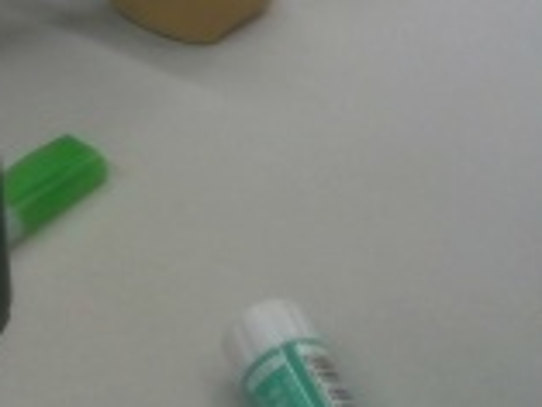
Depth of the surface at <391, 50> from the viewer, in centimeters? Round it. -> 33 centimeters
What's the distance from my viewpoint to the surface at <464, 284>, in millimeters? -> 235 millimeters
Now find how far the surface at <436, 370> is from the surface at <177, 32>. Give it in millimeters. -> 197 millimeters
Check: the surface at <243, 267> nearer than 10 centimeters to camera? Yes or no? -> no
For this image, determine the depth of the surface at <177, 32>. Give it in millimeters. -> 339 millimeters
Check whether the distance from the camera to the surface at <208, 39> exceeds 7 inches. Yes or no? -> yes
